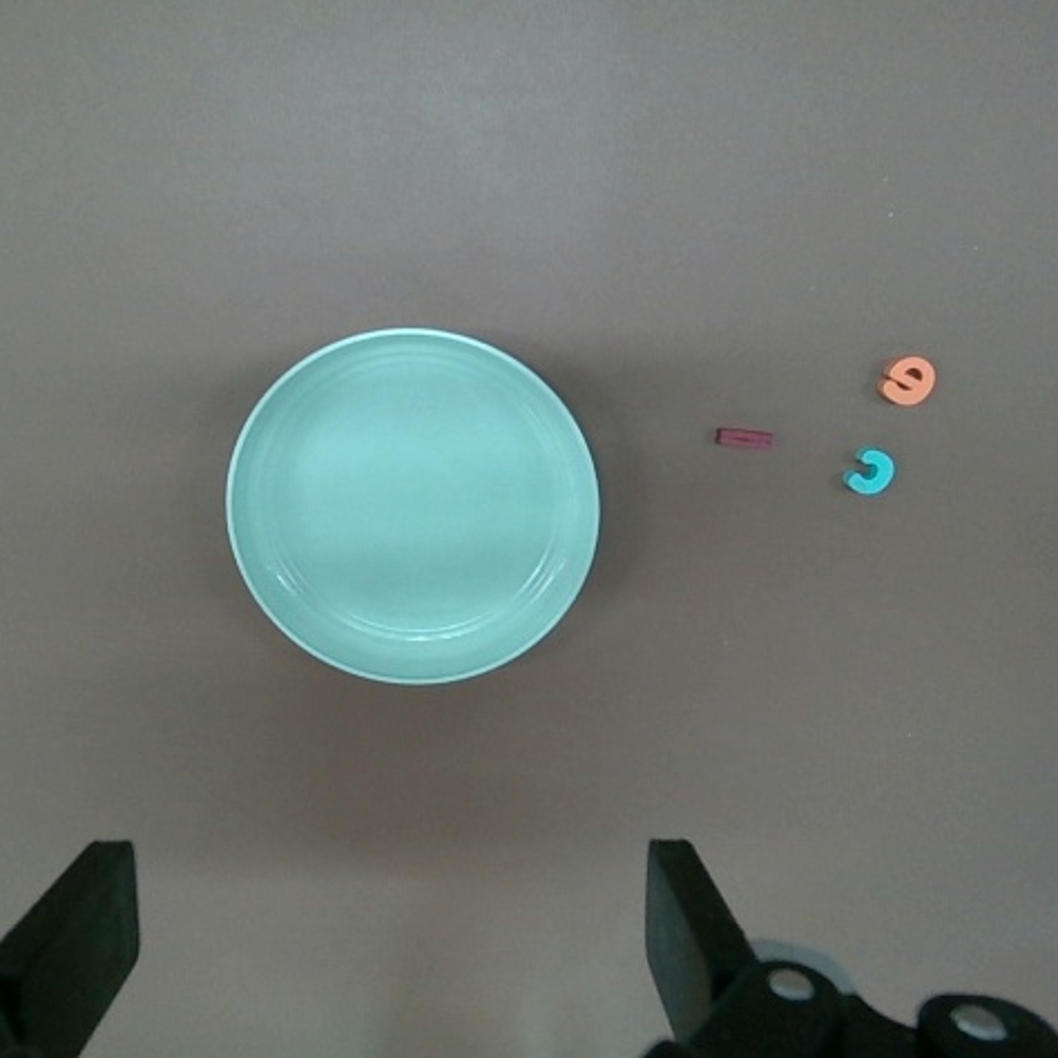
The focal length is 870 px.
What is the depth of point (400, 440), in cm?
46.6
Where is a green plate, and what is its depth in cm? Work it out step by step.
Position in the image: (414, 501)
Edge pixels: (228, 506), (597, 506)
Apparent span = 597 - 228 = 369 px
Physical span ≈ 19.5 cm
Depth = focal length * physical span / apparent span = 870 * 19.5 / 369 = 46.0 cm
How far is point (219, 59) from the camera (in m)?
0.413
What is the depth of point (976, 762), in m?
0.528
